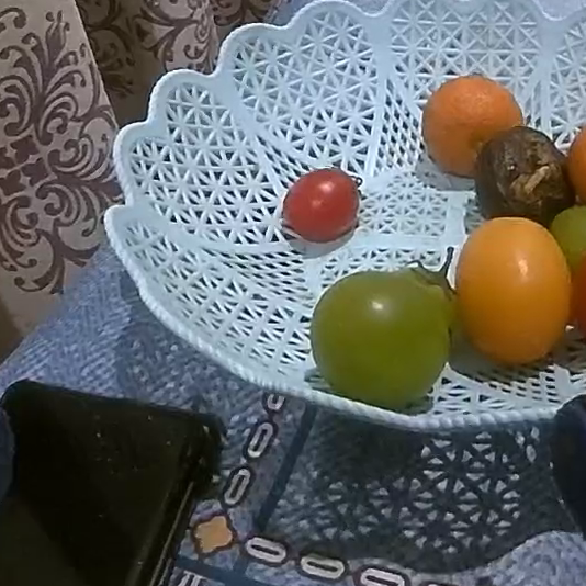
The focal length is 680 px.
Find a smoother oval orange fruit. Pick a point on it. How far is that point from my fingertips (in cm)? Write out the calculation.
Where the fingertips would meet: pixel (275, 392), depth ≈ 13.1 cm
Smoother oval orange fruit: pixel (515, 290), depth ≈ 17.4 cm
Forward = object depth − fingertip depth = 17.4 − 13.1 = 4.3 cm
Right of the fingertips ≈ 6.5 cm
Down from the fingertips ≈ -1.5 cm
Total distance = √(forward² + right² + down²) = √(4.3² + 6.5² + (-1.5)²) = 7.9 cm
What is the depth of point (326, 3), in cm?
27.9
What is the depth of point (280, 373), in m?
0.172
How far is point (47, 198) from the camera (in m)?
0.263
